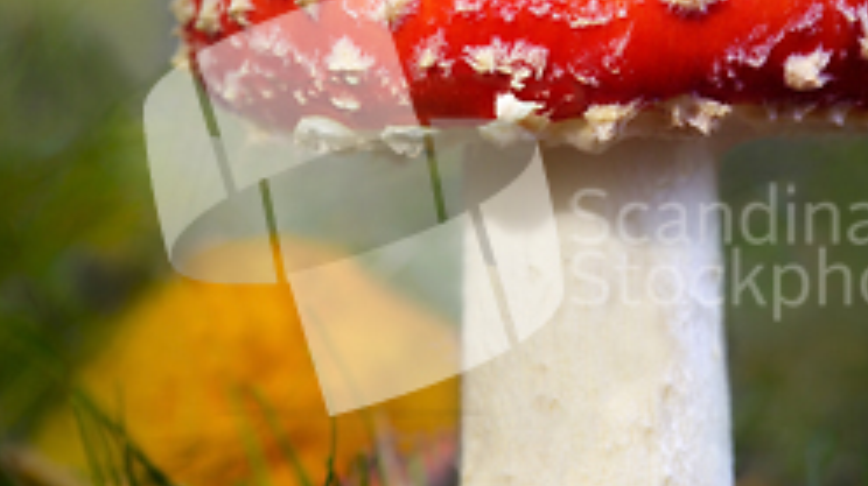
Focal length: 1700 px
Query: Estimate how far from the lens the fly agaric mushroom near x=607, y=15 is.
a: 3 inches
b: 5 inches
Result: b
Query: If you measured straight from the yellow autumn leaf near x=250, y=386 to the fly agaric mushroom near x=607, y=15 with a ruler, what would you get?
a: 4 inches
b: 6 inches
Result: a
